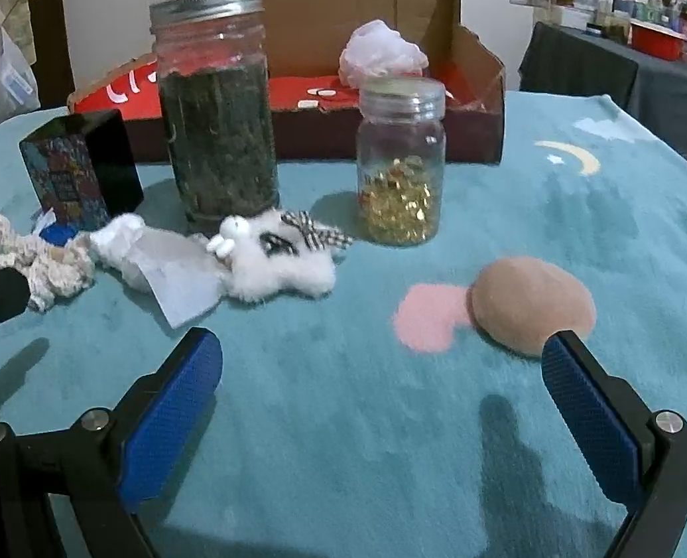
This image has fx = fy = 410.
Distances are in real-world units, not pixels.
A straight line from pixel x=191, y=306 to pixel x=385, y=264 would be 3.6 in long.
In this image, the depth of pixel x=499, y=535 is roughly 3.8 in.
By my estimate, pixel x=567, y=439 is 4.5 in from the camera.
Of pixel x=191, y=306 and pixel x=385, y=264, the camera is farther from pixel x=385, y=264.
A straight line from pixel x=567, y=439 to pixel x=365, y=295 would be 4.0 in long.
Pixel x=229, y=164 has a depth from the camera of 7.3 in.
